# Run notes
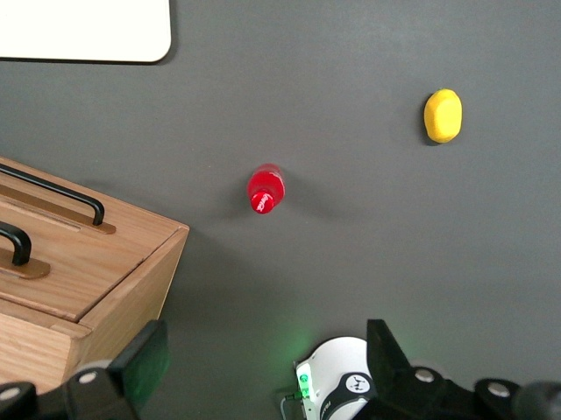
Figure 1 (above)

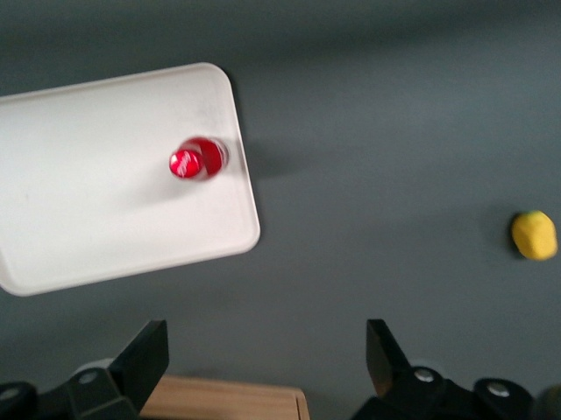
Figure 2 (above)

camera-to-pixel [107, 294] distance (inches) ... 20
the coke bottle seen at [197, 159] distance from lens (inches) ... 12
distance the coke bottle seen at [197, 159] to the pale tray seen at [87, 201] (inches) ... 10
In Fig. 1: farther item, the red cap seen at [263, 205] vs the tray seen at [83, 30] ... tray
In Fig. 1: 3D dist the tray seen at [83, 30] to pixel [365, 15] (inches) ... 17
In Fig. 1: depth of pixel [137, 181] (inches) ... 22
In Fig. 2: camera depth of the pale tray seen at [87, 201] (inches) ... 18
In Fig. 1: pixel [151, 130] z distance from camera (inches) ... 21
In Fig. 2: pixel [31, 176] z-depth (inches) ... 18
